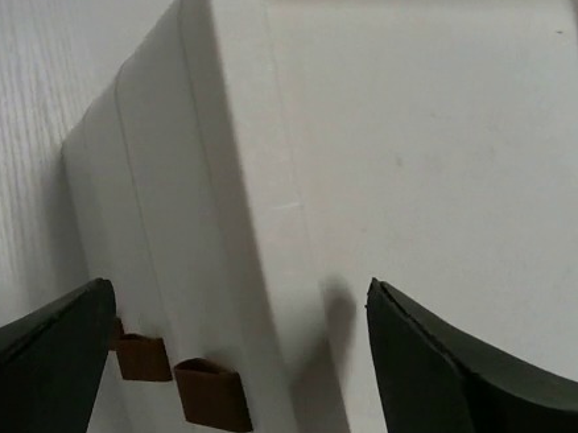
How far off is pixel (474, 5) from whoever took this picture? 19.5 cm
is pixel (436, 304) behind pixel (254, 147) depth-wise Yep
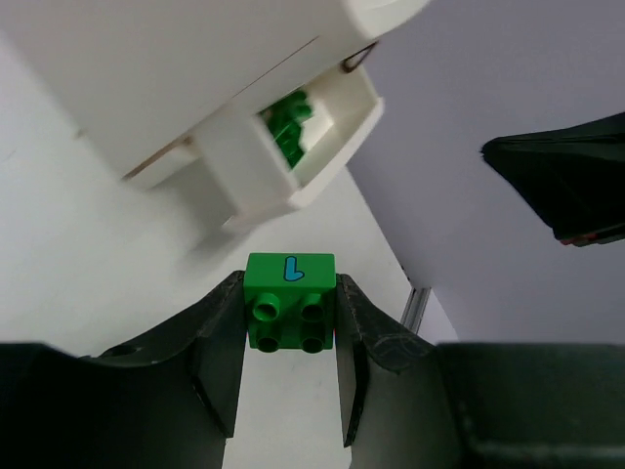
How far off is pixel (268, 337) from whoever took this picture? 14.1 cm
is pixel (20, 200) behind pixel (129, 259) depth-wise Nope
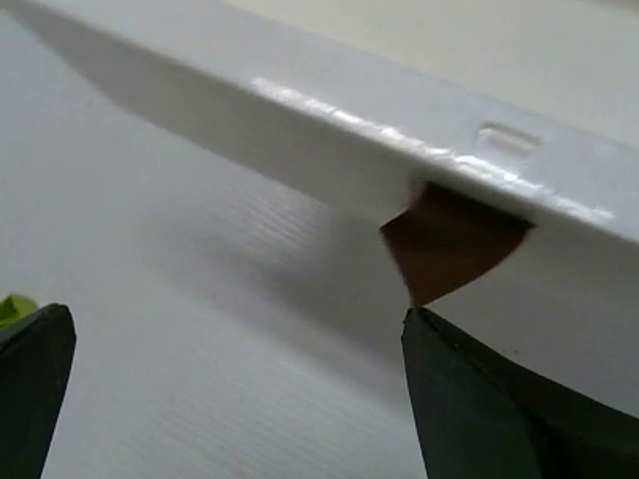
How far off is pixel (264, 267) from whoever took this picture? 33.2 cm
is pixel (352, 264) behind pixel (10, 473) depth-wise Yep
